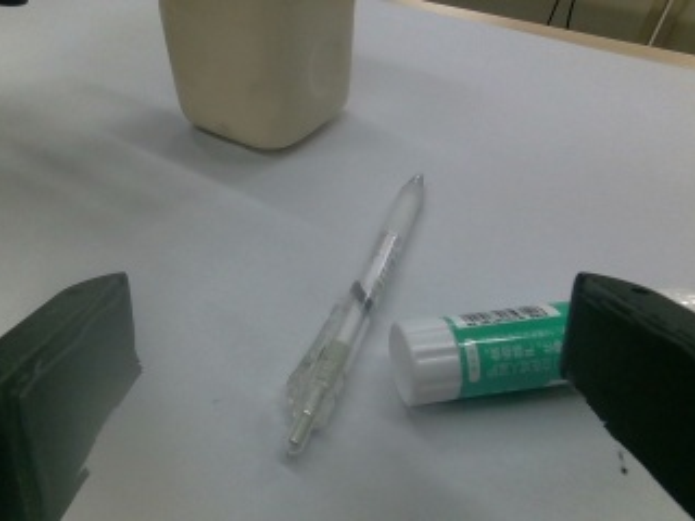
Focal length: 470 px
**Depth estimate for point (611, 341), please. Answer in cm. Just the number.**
8.2

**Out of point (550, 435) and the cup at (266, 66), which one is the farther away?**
cup at (266, 66)

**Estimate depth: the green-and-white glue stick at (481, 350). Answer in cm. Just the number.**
13.8

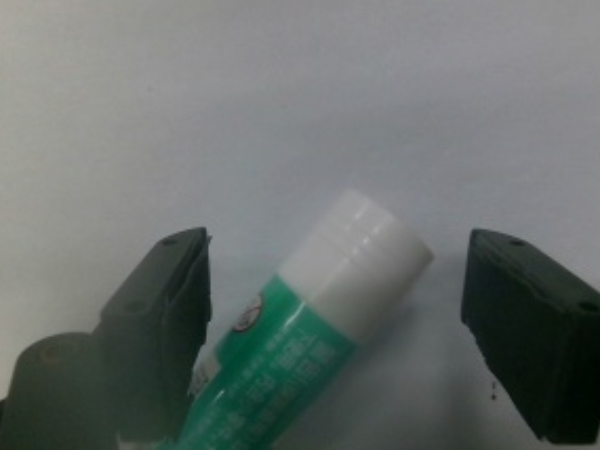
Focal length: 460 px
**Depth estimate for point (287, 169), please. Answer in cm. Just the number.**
12.2

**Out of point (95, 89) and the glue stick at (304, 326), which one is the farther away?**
point (95, 89)

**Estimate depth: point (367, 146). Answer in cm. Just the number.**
12.1

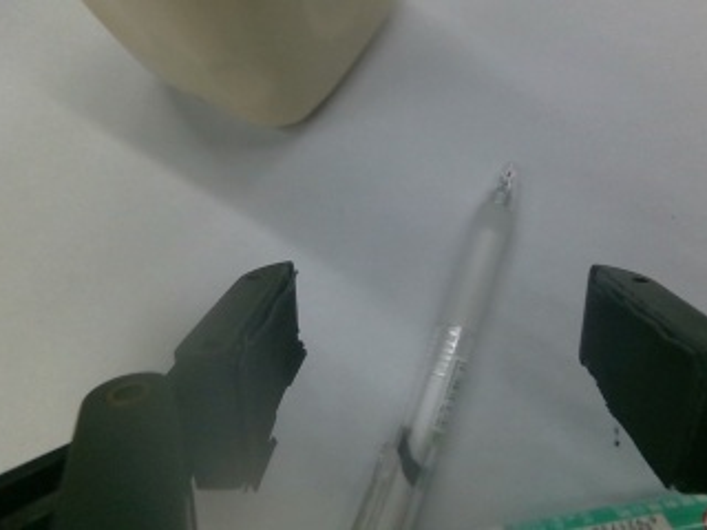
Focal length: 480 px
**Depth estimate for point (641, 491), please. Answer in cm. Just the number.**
11.6

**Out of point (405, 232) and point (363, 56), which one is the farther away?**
point (363, 56)

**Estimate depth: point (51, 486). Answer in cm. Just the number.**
6.3

